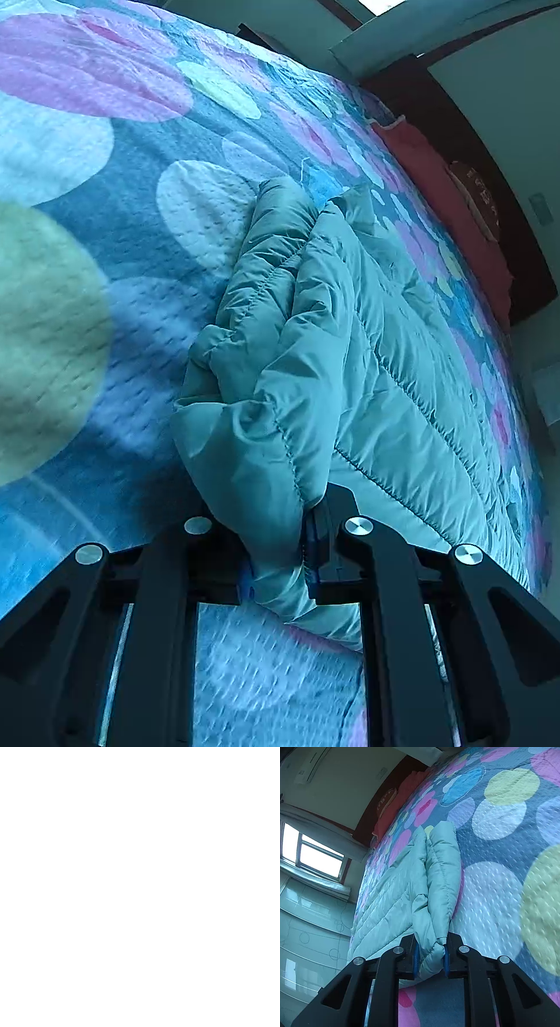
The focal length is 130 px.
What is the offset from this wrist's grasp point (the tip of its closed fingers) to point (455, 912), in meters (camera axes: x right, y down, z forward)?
(0.028, -0.012, 0.019)

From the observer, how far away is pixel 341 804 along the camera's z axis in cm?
135.7

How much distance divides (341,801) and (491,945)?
211.3 cm

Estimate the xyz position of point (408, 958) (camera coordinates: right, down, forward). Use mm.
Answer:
(-8, 42, 70)

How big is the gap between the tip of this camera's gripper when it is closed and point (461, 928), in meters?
0.032

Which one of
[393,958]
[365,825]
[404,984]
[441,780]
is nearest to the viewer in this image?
[393,958]

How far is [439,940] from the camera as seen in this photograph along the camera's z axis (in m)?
0.088

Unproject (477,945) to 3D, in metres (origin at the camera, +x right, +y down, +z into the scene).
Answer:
(0.053, 0.055, 0.107)

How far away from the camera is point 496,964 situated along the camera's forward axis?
5.6cm

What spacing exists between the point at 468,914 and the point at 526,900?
0.063 m

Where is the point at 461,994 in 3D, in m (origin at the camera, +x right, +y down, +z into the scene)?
(0.038, 0.106, 0.094)

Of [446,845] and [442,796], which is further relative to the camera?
[442,796]

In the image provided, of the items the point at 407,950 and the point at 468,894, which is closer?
the point at 407,950

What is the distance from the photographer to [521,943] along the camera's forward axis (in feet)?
0.241

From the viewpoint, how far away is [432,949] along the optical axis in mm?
86

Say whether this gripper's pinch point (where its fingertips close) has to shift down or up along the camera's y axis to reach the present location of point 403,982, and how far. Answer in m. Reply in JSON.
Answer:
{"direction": "down", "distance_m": 0.075}

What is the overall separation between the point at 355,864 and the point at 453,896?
7.323 ft

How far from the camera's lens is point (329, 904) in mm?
2129

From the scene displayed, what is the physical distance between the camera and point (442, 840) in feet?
0.549

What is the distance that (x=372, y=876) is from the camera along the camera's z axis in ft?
2.531

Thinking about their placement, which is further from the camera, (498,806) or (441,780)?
(441,780)

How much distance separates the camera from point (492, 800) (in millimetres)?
146

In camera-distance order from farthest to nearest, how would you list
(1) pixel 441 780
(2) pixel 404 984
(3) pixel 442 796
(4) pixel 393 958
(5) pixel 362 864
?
(5) pixel 362 864 → (1) pixel 441 780 → (3) pixel 442 796 → (2) pixel 404 984 → (4) pixel 393 958

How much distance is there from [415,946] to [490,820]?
17.1 centimetres

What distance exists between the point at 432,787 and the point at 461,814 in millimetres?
432

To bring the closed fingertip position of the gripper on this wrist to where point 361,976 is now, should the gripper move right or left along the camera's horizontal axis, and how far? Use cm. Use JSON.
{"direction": "left", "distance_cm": 4.5}

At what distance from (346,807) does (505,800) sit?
1995 millimetres
